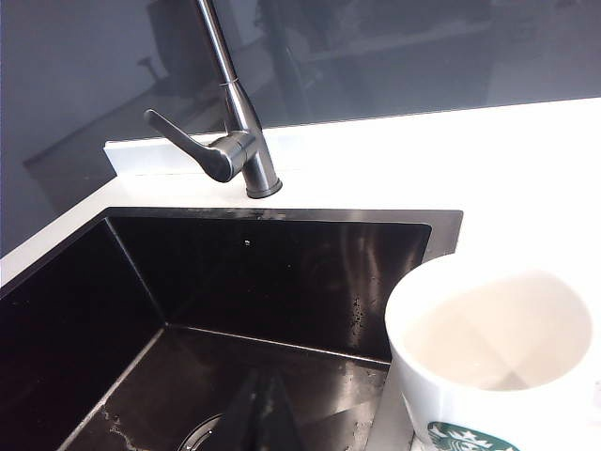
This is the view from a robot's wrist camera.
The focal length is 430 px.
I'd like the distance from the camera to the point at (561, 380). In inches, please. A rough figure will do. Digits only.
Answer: 6
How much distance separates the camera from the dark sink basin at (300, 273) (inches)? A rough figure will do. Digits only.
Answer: 19
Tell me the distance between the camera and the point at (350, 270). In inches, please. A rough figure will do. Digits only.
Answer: 18
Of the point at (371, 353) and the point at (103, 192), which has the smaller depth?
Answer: point at (371, 353)
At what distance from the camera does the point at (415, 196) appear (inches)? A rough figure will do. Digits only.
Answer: 18
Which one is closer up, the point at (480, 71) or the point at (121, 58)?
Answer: point at (480, 71)
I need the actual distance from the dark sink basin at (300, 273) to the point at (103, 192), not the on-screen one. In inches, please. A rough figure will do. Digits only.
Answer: 16
